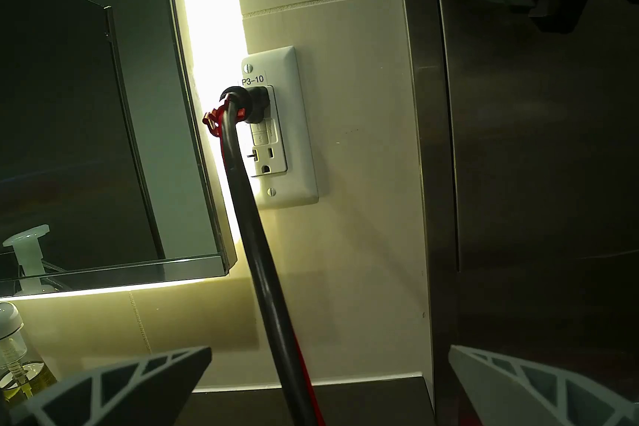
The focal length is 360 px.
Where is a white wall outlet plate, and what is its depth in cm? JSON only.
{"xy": [285, 182], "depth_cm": 29.2}
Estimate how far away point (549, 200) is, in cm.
28.7
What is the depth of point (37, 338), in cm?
37.2
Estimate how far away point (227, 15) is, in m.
0.260
